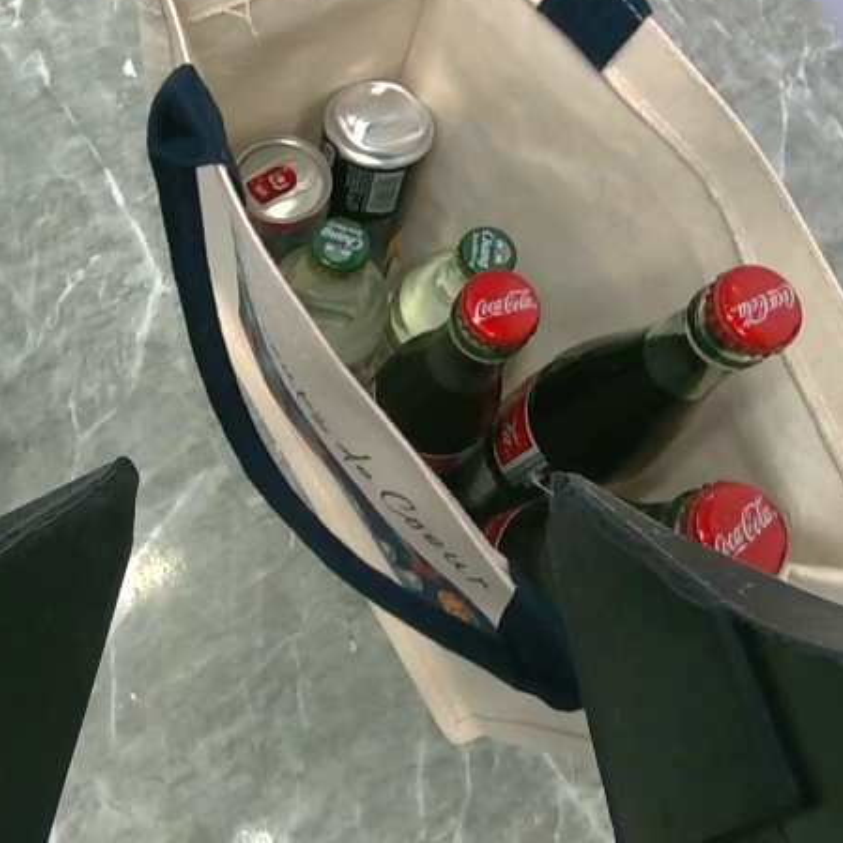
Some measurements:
Query: From the camera's view, does the cola bottle at (x=599, y=412) add to the count of things on the gripper's left side?
Result: no
Query: Which way, left or right, should the robot turn its wrist to bring the canvas bag at (x=586, y=139) to the middle of the picture?
Result: right
